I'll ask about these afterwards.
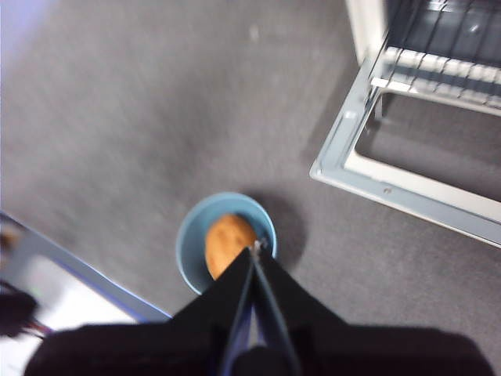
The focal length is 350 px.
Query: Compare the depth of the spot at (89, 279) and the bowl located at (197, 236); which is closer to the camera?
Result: the bowl located at (197, 236)
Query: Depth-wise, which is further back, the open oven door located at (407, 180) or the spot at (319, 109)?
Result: the spot at (319, 109)
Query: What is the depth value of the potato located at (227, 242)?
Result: 38.5 centimeters
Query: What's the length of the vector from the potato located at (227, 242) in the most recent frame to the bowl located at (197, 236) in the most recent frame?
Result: 5.8 centimeters
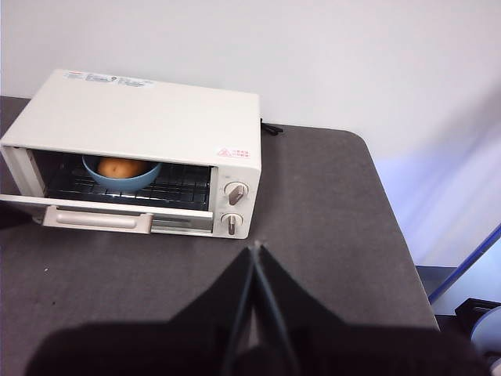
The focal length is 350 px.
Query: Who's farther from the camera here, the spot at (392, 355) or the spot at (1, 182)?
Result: the spot at (1, 182)
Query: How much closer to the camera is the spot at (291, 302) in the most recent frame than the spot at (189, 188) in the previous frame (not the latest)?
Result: 40.3 centimeters
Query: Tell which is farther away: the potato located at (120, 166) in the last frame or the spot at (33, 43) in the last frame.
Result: the spot at (33, 43) in the last frame
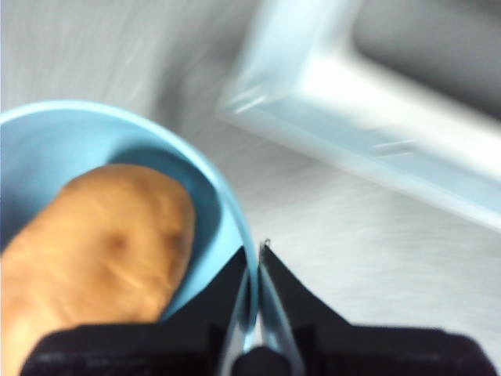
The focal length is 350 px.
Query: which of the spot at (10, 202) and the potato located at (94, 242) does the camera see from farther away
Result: the spot at (10, 202)
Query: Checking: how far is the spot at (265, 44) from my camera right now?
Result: 19.4 centimeters
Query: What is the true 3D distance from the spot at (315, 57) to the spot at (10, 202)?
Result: 16.1 centimeters
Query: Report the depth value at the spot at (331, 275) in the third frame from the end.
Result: 40.0 centimeters
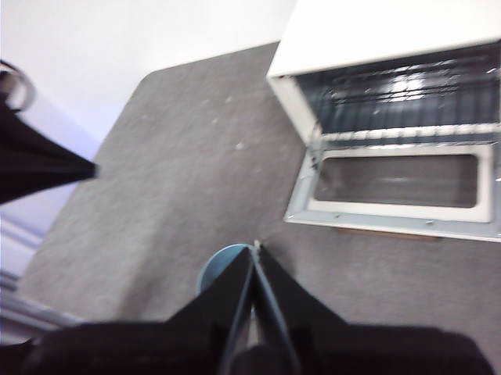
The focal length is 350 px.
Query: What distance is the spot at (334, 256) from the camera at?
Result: 52.5 centimeters
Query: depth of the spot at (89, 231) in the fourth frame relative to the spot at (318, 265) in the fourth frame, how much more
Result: 30.9 centimeters
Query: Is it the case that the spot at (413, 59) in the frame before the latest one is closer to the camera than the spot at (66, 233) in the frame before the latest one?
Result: nope
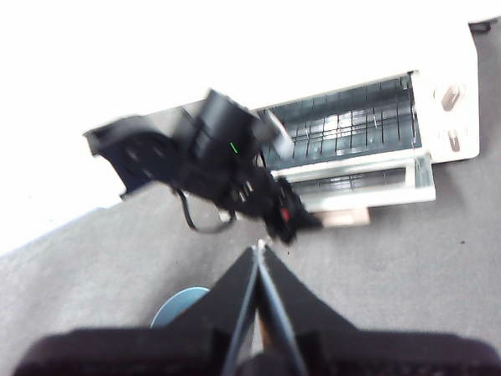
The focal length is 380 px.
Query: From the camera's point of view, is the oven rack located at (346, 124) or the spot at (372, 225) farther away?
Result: the oven rack located at (346, 124)
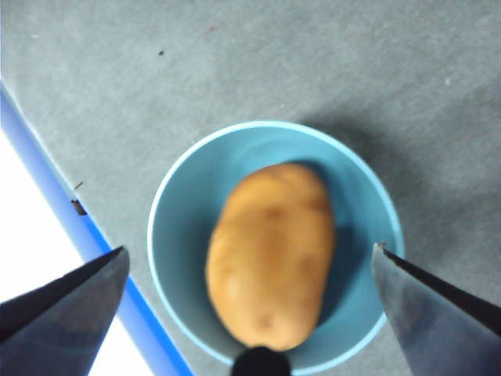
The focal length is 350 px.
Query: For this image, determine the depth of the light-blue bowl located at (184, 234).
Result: 19.3 centimeters
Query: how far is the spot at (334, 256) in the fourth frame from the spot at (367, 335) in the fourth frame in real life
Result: 48.5 centimeters
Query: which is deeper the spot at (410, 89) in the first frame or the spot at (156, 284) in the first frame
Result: the spot at (156, 284) in the first frame
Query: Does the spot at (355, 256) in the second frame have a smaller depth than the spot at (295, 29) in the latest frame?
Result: nope
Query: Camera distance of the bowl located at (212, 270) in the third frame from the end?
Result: 55.4 centimeters
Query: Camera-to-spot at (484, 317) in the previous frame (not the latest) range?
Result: 43.2 centimeters
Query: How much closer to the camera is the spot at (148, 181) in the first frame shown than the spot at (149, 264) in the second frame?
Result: 7.8 centimeters
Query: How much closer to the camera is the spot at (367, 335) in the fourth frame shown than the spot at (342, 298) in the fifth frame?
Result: 46.0 centimeters
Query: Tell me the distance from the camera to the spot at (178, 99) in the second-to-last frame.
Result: 105.6 centimeters
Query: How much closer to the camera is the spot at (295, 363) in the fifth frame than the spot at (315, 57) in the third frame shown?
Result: 12.2 centimeters
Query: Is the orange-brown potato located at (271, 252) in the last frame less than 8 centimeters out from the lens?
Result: nope
